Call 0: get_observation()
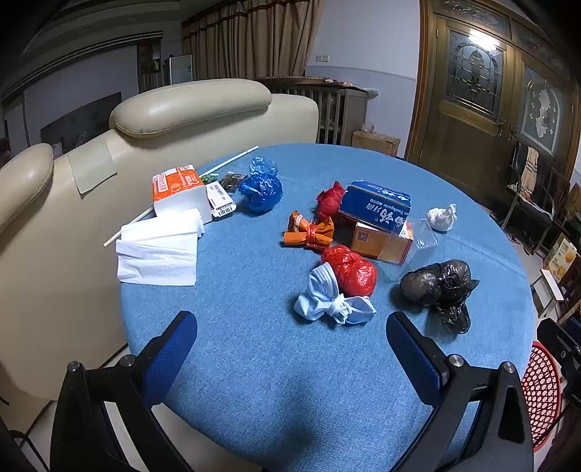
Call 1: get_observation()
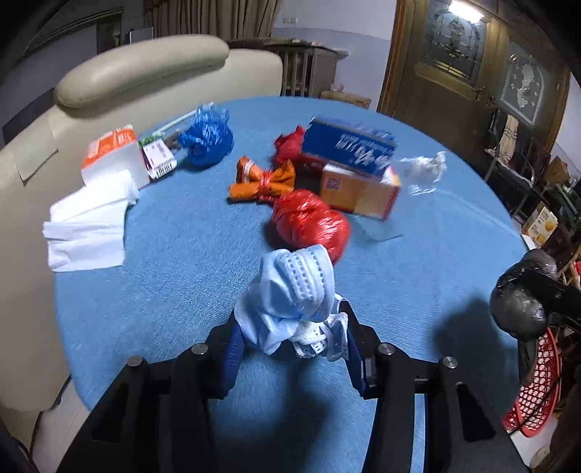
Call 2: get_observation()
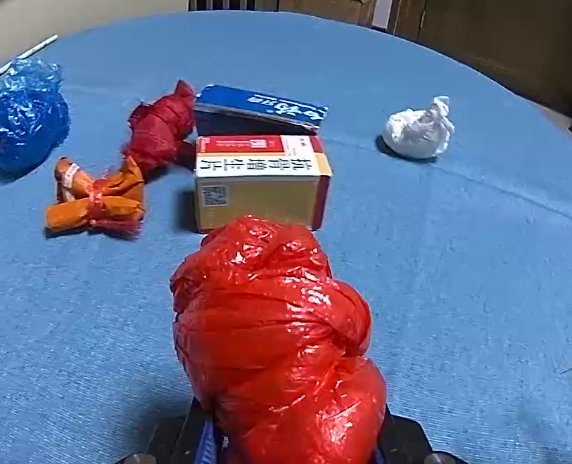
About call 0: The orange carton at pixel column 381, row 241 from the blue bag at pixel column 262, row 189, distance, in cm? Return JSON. {"value_cm": 20.2}
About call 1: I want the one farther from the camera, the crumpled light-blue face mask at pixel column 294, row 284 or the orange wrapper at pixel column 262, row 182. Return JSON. {"value": "orange wrapper"}
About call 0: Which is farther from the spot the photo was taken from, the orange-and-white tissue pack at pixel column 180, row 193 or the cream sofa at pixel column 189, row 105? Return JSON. {"value": "cream sofa"}
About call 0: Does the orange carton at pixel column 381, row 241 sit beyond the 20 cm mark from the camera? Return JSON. {"value": true}
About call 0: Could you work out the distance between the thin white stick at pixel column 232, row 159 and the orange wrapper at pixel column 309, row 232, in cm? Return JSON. {"value_cm": 41.7}
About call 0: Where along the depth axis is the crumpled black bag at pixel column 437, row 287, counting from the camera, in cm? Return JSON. {"value_cm": 21.1}
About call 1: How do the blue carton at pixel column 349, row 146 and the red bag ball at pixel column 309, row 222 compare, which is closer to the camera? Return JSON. {"value": "red bag ball"}
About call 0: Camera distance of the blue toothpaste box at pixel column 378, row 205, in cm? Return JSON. {"value_cm": 26.7}
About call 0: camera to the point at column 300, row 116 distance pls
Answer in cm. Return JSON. {"value_cm": 82.0}
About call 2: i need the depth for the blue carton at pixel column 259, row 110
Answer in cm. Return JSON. {"value_cm": 29.0}
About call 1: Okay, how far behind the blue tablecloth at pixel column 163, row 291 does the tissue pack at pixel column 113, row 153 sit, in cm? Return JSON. {"value_cm": 2.7}
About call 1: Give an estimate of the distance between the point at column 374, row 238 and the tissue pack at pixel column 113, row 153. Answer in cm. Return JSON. {"value_cm": 32.2}
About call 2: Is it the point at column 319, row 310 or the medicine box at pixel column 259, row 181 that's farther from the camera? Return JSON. {"value": "medicine box at pixel column 259, row 181"}
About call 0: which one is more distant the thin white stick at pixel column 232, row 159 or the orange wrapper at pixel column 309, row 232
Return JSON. {"value": "thin white stick"}
